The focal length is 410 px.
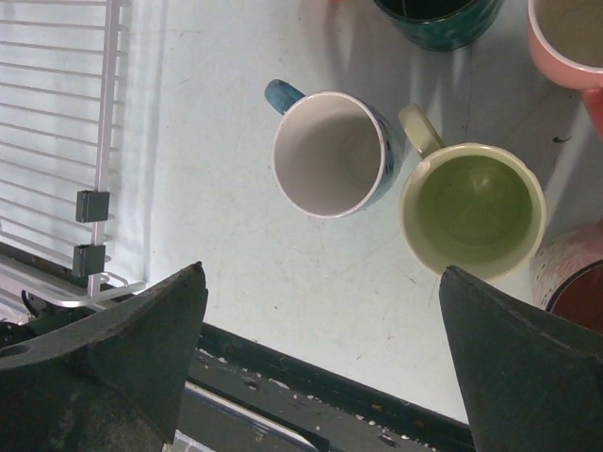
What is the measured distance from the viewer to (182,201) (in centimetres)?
46.1

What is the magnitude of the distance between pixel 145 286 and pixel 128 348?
438 mm

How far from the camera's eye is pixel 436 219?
1.073 feet

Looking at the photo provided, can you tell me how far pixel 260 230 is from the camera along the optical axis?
1.376 ft

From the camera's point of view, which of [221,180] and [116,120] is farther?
[116,120]

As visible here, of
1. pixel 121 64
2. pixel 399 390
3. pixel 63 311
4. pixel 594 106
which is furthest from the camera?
pixel 63 311

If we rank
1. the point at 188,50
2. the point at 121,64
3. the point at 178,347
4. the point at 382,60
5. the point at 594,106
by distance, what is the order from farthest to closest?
the point at 121,64 > the point at 188,50 > the point at 382,60 > the point at 594,106 > the point at 178,347

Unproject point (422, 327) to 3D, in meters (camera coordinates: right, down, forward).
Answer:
(0.108, 0.090, 0.356)

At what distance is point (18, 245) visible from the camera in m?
0.611

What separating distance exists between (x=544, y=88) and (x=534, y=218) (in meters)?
0.117

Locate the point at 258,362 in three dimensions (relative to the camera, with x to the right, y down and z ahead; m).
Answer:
(-0.046, 0.148, 0.445)

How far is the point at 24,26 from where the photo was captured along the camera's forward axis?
541mm

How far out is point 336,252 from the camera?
0.384m

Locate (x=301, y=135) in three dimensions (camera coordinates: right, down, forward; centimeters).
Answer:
(0.1, -6.6, 29.6)

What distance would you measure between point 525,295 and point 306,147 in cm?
21.0

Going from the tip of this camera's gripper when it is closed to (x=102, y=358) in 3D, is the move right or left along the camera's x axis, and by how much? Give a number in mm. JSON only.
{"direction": "left", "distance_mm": 47}

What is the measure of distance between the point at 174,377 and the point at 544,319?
0.099m

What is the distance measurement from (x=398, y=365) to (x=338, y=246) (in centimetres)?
12.4

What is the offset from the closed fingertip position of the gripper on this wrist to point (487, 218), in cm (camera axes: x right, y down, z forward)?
(14.1, -2.3, 16.6)

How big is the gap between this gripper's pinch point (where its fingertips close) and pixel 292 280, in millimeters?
264

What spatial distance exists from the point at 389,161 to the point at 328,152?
87 mm

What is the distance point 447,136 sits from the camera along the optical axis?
1.066 feet

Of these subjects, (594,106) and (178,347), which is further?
(594,106)

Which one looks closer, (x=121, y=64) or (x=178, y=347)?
(x=178, y=347)

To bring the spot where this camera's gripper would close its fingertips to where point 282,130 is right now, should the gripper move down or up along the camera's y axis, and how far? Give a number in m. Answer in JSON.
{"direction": "up", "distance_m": 0.082}

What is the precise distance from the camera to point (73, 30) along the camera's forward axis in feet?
1.648

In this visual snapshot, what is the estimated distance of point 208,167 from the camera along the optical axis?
43.8cm
